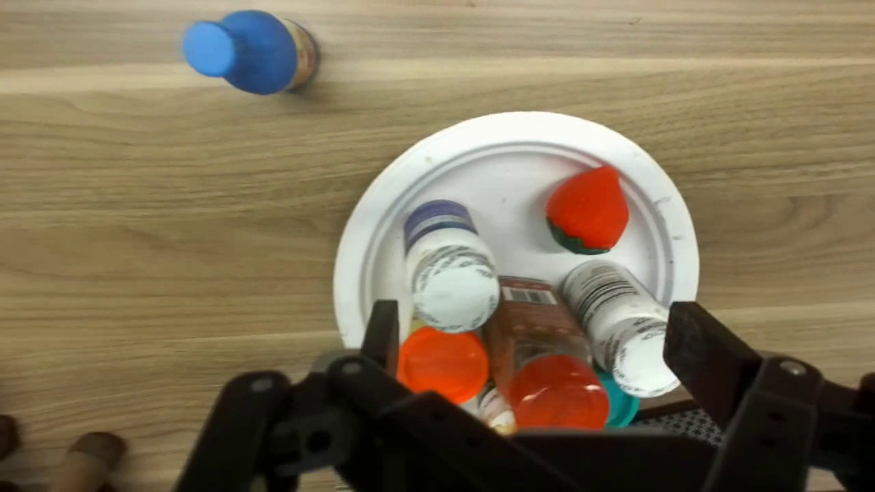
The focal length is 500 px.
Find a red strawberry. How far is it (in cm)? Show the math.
Location: (590, 208)
Endpoints: (548, 225), (626, 202)
Span in the image = sqrt((626 - 548)**2 + (225 - 202)**2) = 81 px
Real span ~ 4.1 cm
Depth = focal length * real span / span in the image = 500 * 4.1 / 81 = 25.3 cm
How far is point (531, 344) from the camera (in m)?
0.244
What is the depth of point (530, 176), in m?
0.293
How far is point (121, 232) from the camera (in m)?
0.295
